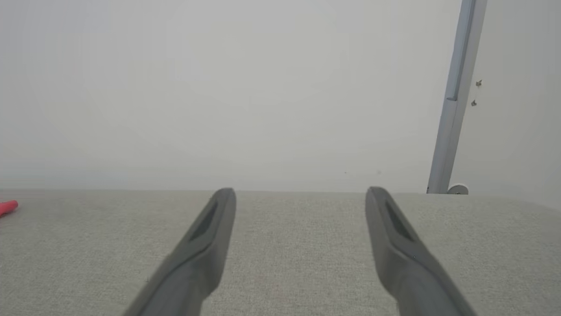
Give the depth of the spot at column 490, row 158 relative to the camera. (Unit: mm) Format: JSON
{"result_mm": 624}
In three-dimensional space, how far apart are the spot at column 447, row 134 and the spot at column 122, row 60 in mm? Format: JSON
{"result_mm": 610}
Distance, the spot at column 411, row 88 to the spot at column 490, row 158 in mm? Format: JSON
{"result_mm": 236}
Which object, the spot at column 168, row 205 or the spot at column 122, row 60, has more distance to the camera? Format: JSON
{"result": "spot at column 122, row 60"}
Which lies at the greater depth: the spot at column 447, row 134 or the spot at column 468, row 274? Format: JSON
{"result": "spot at column 447, row 134"}
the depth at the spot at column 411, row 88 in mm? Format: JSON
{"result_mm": 558}
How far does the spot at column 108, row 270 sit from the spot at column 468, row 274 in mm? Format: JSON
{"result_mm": 356}
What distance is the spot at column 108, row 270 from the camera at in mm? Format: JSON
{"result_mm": 332}
